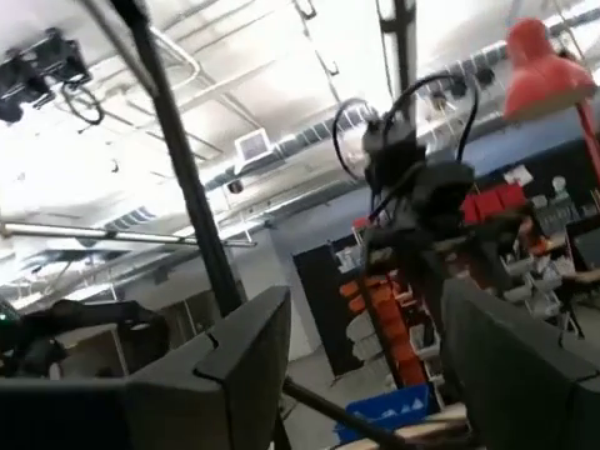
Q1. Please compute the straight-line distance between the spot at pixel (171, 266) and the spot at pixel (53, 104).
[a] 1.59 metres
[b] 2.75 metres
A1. b

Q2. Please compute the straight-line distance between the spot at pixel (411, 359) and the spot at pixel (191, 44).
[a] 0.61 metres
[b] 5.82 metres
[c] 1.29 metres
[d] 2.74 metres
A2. d

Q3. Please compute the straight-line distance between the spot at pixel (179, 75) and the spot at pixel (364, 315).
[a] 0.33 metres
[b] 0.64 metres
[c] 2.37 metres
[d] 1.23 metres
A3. c

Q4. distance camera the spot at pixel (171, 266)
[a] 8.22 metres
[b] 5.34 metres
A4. b

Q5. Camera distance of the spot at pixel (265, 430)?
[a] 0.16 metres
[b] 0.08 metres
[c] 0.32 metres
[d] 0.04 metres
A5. b

